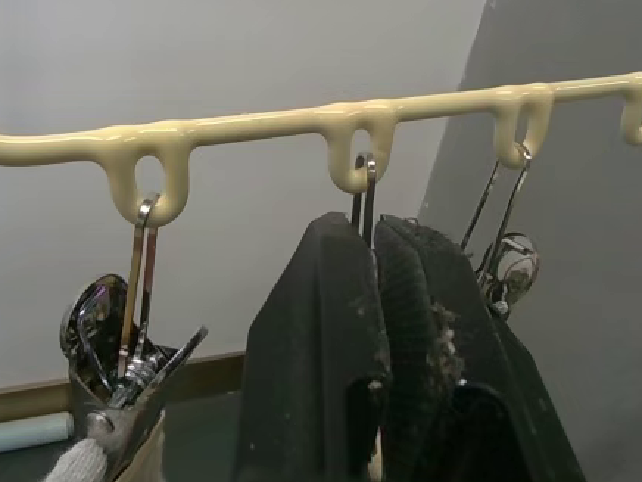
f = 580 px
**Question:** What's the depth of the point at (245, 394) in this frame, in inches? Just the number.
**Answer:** 2.7

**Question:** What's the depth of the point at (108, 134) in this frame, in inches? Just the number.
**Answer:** 4.3

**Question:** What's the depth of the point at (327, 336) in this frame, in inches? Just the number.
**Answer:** 2.7

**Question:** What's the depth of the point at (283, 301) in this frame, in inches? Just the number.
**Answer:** 3.0

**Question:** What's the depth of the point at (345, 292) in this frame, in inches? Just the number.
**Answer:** 2.9

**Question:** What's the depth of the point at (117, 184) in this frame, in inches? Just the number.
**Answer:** 4.5

